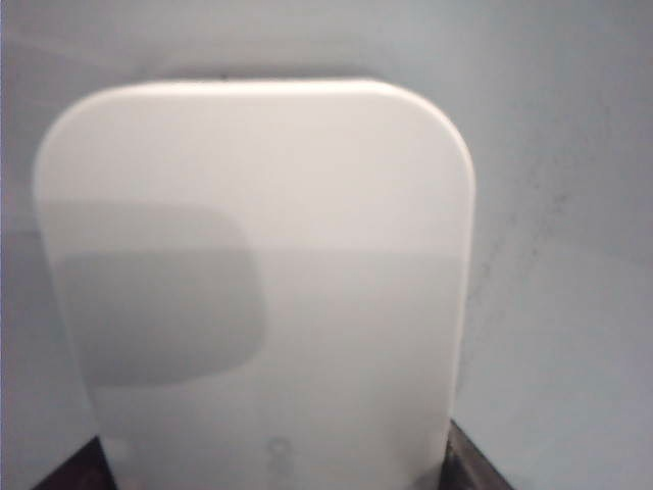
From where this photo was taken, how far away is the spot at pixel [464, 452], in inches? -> Roughly 3.4 in from the viewpoint.
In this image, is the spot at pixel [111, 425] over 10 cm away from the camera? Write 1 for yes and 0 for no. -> 0
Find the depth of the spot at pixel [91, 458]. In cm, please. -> I'd estimate 8.2 cm.
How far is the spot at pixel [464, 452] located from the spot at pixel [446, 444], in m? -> About 0.006 m apart.
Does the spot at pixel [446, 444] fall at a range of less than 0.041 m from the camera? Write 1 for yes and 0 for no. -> 0
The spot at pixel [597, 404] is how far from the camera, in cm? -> Approximately 13.3 cm.
